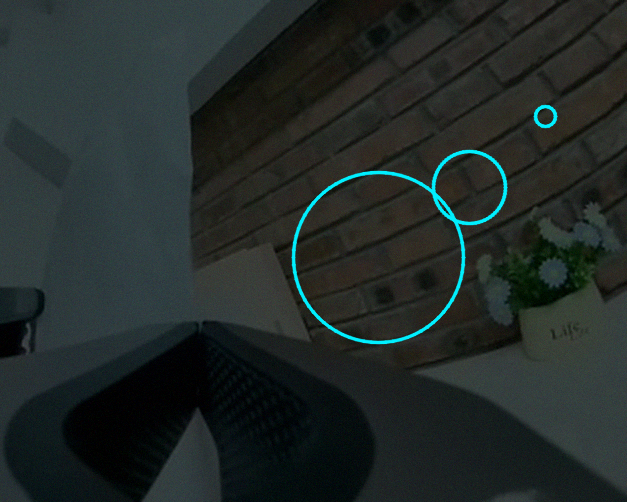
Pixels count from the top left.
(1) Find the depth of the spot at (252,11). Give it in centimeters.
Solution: Around 39.8 centimetres.
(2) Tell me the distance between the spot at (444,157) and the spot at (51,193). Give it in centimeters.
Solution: Estimated: 96.9 centimetres.
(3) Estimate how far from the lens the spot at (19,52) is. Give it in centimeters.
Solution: About 55.4 centimetres.
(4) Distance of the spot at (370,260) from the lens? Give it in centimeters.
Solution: The depth is 57.5 centimetres.
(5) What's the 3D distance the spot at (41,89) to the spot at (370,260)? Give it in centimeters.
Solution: 98.8 centimetres or so.
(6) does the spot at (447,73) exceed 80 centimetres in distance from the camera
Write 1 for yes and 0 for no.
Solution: 0
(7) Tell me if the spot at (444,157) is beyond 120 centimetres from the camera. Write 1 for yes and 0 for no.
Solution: 0
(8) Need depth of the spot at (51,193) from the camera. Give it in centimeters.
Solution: About 64.5 centimetres from the camera.
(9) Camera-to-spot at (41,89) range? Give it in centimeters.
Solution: Depth: 55.3 centimetres.
